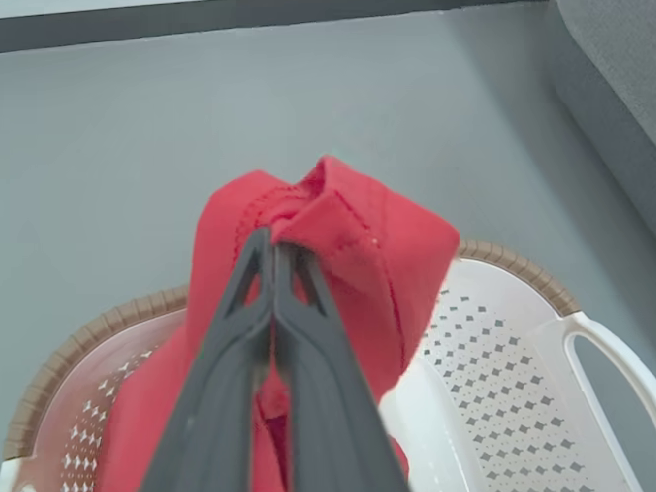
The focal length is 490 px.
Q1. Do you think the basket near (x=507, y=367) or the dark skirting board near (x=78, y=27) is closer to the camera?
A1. The basket

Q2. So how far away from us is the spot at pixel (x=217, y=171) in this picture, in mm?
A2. 432 mm

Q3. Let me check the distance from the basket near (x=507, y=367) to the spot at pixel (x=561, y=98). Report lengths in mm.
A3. 322 mm

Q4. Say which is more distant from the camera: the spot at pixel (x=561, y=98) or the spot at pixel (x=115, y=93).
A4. The spot at pixel (x=561, y=98)

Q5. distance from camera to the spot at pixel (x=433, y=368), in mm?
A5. 383 mm

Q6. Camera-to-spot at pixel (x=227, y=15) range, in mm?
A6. 494 mm

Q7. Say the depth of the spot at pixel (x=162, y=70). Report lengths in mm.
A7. 465 mm

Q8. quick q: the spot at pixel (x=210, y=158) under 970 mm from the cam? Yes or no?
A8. Yes

